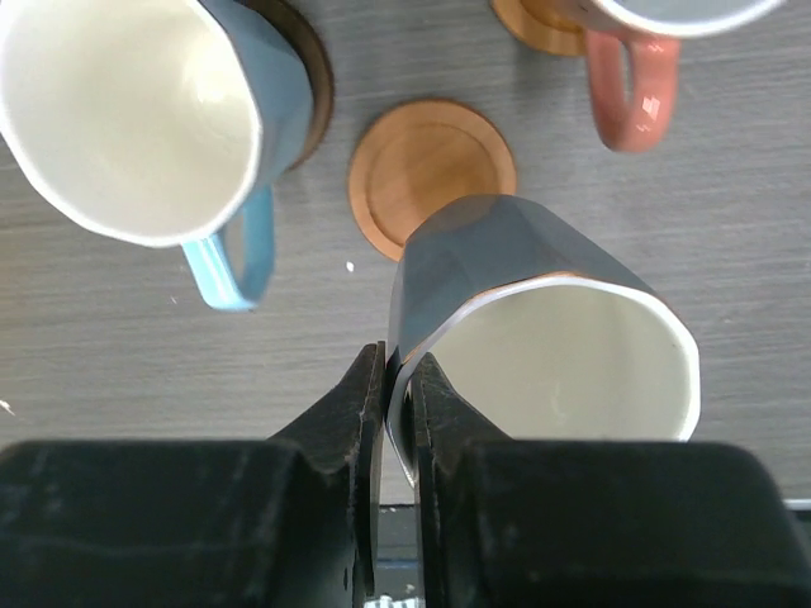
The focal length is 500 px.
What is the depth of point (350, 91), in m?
0.25
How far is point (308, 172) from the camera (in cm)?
26.8
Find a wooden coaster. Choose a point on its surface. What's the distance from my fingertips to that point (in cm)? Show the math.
Where the fingertips would meet: at (398, 363), depth ≈ 14.9 cm
Wooden coaster: at (432, 152), depth ≈ 25.5 cm
Forward = object depth - fingertip depth = 25.5 - 14.9 = 10.6 cm
Right of the fingertips ≈ 1.6 cm
Down from the fingertips ≈ -9.5 cm
Straight-line distance = sqrt(forward^2 + right^2 + down^2) = sqrt(10.6^2 + 1.6^2 + (-9.5)^2) = 14.3 cm
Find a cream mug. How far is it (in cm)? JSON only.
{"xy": [541, 329], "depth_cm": 19.5}
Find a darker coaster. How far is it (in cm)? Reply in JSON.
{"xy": [292, 24], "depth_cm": 23.3}
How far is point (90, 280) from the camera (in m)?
0.30
